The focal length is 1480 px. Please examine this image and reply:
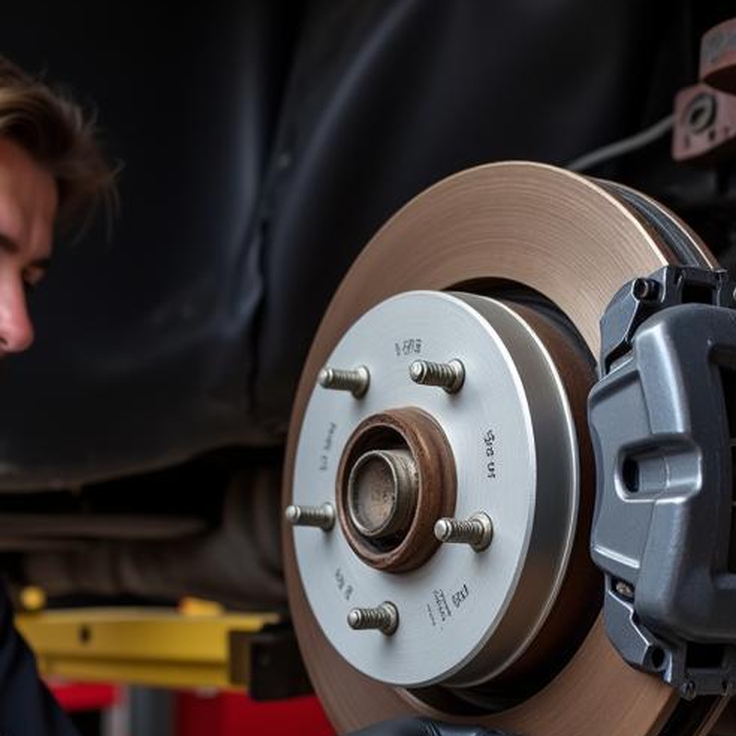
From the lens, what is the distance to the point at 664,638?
49 centimetres

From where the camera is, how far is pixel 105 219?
114 centimetres

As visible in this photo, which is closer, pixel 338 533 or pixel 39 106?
pixel 338 533

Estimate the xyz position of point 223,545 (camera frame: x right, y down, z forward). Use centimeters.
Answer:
(-14, 17, 138)

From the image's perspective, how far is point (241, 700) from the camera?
2.97 metres

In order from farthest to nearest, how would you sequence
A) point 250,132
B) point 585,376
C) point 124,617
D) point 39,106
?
point 124,617 > point 250,132 > point 39,106 > point 585,376

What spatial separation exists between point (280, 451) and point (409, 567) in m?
0.67

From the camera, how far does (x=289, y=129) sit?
1050 millimetres

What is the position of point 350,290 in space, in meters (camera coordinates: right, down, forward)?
(-0.01, -0.04, 0.70)

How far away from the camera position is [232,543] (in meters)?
1.36

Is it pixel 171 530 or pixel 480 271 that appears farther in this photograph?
pixel 171 530

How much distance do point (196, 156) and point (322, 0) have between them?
0.15m

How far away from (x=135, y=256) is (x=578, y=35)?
0.42m

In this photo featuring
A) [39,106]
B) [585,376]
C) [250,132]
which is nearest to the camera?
[585,376]

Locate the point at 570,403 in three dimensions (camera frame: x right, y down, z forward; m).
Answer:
(0.08, 0.01, 0.56)

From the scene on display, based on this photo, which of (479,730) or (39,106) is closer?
(479,730)

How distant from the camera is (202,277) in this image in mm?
1090

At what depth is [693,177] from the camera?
82cm

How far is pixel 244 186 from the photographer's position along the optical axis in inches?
42.3

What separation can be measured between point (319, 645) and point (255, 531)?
63cm

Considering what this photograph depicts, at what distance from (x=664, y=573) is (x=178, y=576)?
1045 millimetres

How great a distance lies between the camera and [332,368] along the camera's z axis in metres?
0.64

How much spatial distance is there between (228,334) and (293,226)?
0.09 m
